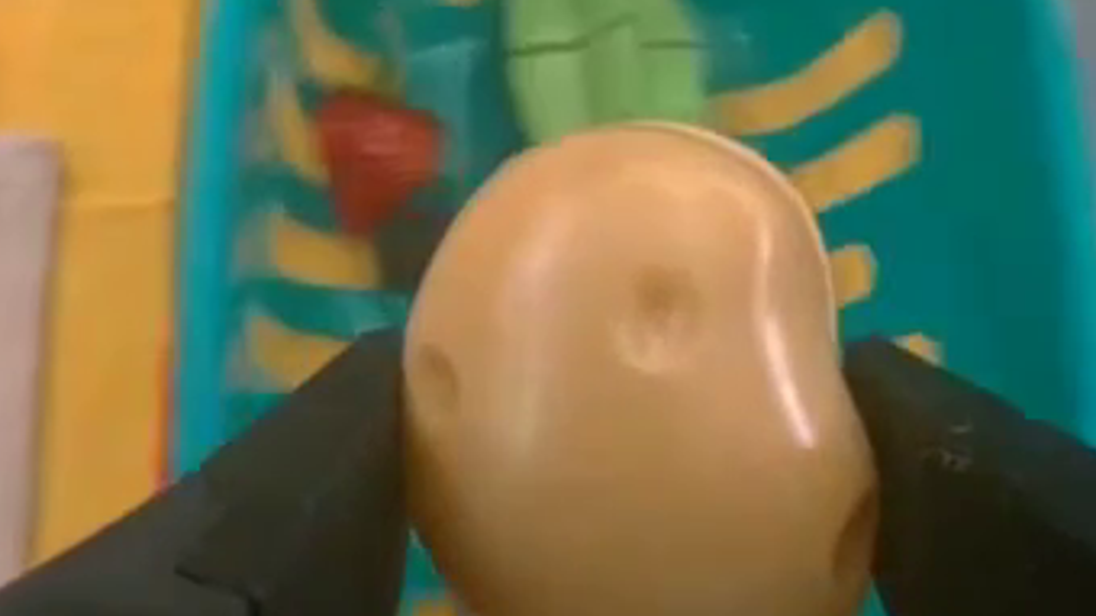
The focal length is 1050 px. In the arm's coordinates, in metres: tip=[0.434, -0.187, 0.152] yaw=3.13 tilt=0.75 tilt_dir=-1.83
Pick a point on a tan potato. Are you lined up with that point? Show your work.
Tan potato: pixel (643, 420)
Spot straight below the gripper: (607, 397)
Error right in the picture: about -0.004 m
Error up in the picture: about -0.006 m
Picture right, in the arm's axes = (cos(yaw), sin(yaw)) = (cos(3.13), sin(3.13)) = (-1.000, 0.012)
Picture up, in the arm's axes = (-sin(yaw), cos(yaw)) = (-0.012, -1.000)
Move = error right * picture right + error up * picture up = -0.004 * (-1.000, 0.012) + (-0.006) * (-0.012, -1.000) = (0.004, 0.006) m
New position = tip + move = (0.434, -0.187) + (0.004, 0.006) = (0.438, -0.181) m
Length of the move = sqrt(0.004^2 + 0.006^2) = 0.007 m
Lined up (within 0.02 m)? 0.007 < 0.02, so yes
